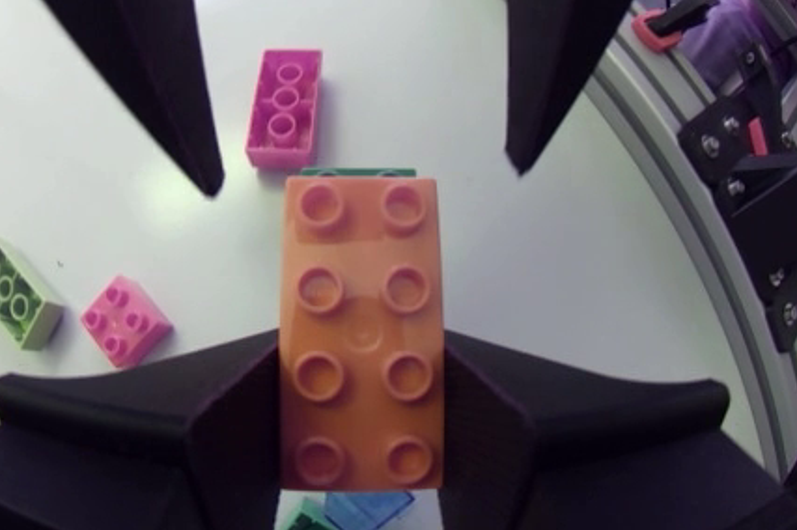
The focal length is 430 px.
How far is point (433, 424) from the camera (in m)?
0.07
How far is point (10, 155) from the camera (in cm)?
20.9
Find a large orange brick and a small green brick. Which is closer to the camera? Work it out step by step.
Large orange brick: pixel (363, 280), depth: about 7.8 cm
Small green brick: pixel (17, 297), depth: about 16.2 cm
Comparison: 7.8 < 16.2
Closer: large orange brick
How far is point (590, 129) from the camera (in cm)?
23.0
